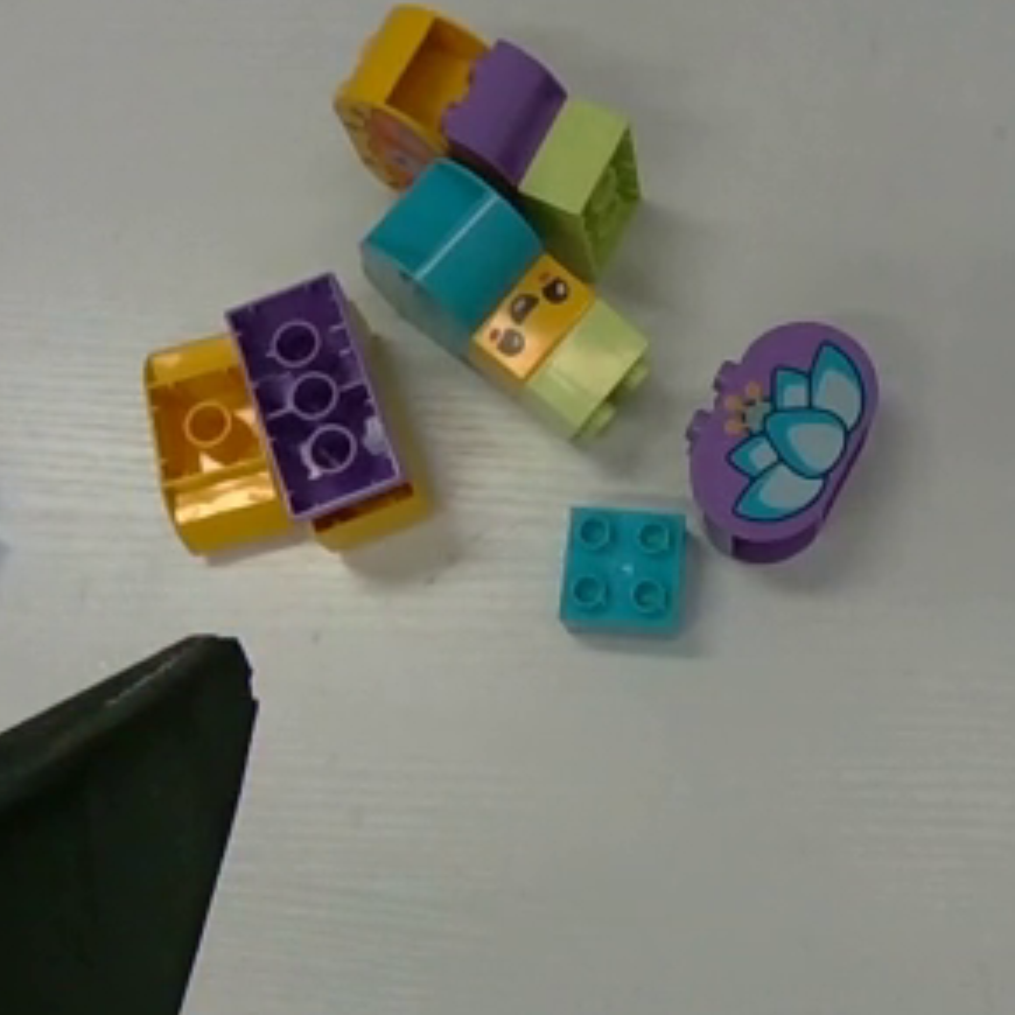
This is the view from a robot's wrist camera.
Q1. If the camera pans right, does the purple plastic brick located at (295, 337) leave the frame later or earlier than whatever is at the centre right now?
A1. Earlier.

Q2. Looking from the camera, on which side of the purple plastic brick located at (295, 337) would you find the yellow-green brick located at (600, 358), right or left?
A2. Right.

